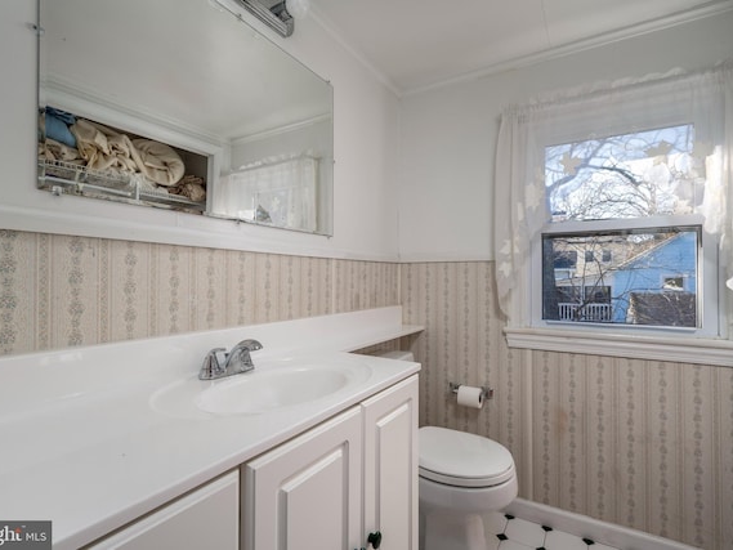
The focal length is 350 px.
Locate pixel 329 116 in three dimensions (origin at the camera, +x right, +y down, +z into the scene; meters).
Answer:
(-0.17, -0.71, 1.57)

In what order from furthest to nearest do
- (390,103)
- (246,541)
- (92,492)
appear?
(390,103) → (246,541) → (92,492)

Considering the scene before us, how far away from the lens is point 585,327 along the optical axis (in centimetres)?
163

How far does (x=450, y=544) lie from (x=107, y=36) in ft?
6.49

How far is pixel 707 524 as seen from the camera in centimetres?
138

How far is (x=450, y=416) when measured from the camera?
1.92 meters

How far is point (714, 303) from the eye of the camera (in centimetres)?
139

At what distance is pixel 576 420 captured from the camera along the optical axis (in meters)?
1.61

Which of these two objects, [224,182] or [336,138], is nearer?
[224,182]

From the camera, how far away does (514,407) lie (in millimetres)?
1751

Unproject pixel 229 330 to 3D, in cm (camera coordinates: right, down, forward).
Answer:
(-44, 18, 114)

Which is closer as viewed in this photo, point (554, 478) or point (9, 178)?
point (9, 178)

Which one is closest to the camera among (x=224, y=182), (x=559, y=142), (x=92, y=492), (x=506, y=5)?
(x=92, y=492)

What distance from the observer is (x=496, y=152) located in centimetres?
178

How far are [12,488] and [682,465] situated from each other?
2.07 meters

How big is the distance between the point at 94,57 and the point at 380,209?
133 centimetres

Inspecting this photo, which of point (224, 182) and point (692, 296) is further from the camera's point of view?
point (692, 296)

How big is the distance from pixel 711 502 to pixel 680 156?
141 cm

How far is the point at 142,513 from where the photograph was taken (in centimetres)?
45

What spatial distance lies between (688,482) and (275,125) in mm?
2195

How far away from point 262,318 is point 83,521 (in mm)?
860

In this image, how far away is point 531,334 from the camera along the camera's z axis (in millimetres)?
1696

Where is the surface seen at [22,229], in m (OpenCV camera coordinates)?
(-0.72, -0.10, 0.75)
